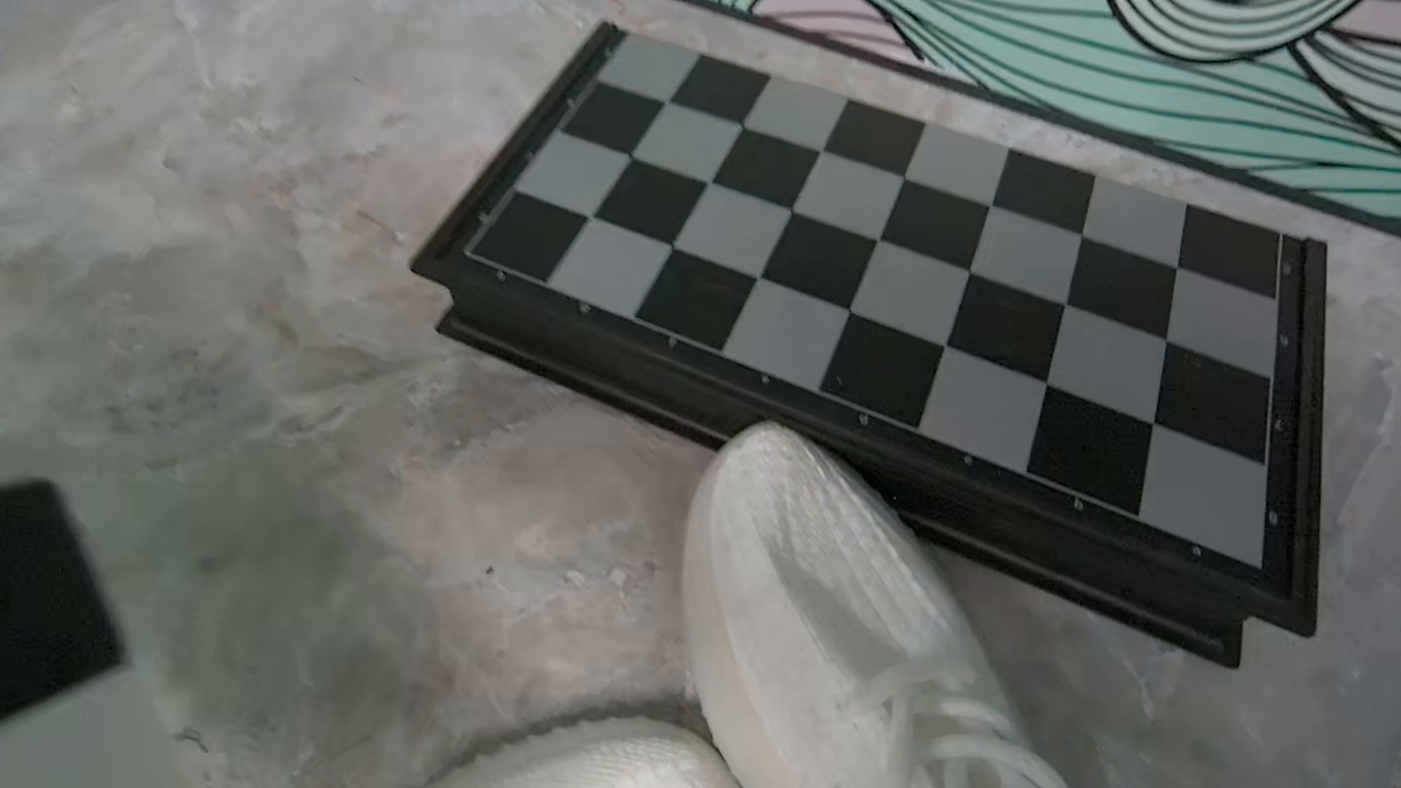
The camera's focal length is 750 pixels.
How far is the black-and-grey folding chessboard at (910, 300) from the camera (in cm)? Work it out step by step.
Real span ≈ 31.7 cm
Edges: (517, 133), (1317, 473)
Span in the image = √((1317 − 517)² + (473 − 133)²) = 869 px
Distance = focal length × real span ÷ span in the image = 750 × 31.7 ÷ 869 = 27.4 cm
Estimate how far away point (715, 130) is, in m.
0.324
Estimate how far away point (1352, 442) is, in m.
0.289
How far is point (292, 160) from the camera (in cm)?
39.3
